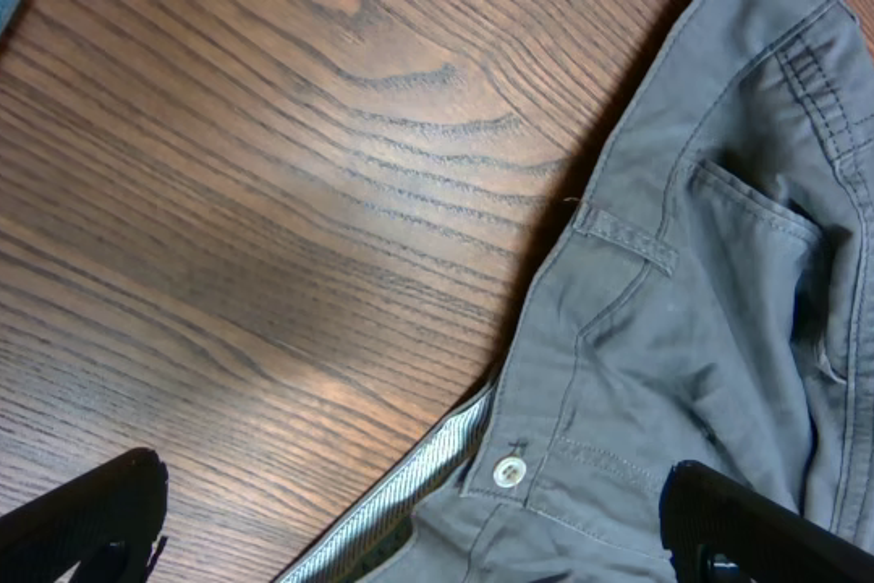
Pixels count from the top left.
Q: State the distance between the gripper fingertips and the grey shorts located at (724, 347).
A: The gap is 213 mm.
